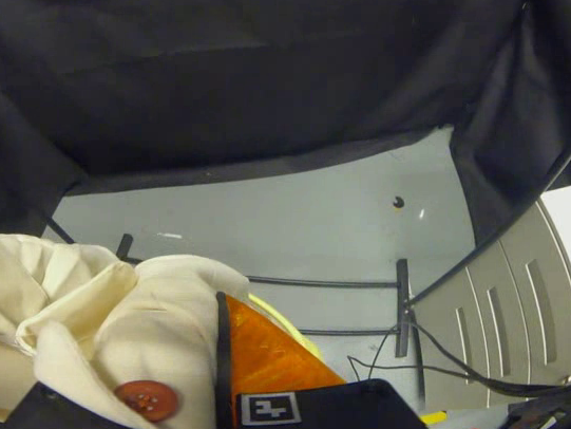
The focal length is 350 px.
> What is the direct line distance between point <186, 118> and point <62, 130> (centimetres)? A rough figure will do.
Close to 43 centimetres.
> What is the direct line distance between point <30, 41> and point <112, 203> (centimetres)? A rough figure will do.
Close to 74 centimetres.
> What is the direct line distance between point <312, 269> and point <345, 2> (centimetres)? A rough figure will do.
Close to 86 centimetres.
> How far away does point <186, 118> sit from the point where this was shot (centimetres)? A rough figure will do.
That's 95 centimetres.
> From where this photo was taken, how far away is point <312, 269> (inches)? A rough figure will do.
41 inches.
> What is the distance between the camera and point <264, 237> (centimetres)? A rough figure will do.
Close to 109 centimetres.
